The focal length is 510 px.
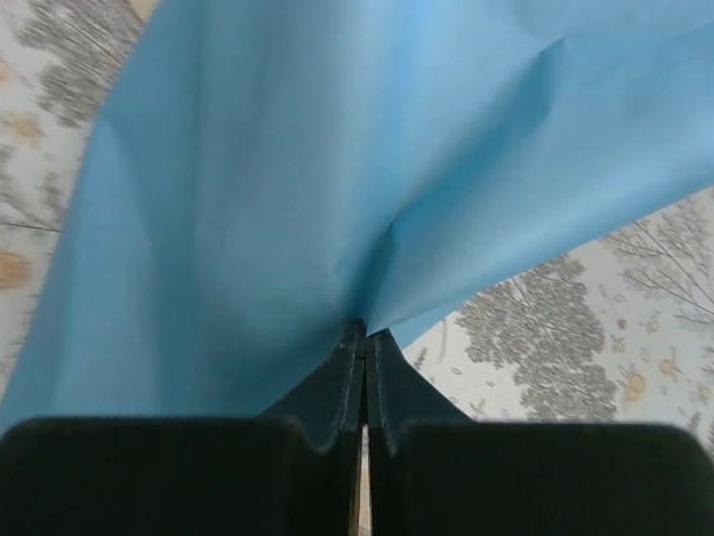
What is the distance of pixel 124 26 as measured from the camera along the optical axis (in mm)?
256

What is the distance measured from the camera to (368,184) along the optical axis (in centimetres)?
13.0

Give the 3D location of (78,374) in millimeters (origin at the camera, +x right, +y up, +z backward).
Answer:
(-99, -38, -182)

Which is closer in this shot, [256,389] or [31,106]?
[256,389]

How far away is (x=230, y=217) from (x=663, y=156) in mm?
111

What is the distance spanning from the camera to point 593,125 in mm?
122

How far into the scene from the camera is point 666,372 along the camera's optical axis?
308 millimetres

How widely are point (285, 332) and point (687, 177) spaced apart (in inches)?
4.30

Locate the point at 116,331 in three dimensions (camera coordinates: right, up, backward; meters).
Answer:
(-0.085, -0.022, -0.182)

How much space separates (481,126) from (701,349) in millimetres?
274

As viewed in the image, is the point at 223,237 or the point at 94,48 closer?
the point at 223,237

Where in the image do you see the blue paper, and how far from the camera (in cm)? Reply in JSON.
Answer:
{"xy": [346, 143], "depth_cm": 12.7}

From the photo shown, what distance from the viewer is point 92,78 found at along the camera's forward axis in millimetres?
250

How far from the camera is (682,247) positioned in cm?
31.9

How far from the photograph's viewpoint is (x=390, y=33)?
4.92 inches

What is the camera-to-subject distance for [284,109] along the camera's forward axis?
0.431 feet

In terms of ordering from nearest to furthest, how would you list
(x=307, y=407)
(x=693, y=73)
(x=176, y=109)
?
(x=307, y=407)
(x=693, y=73)
(x=176, y=109)

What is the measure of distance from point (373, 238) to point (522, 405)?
0.19 metres
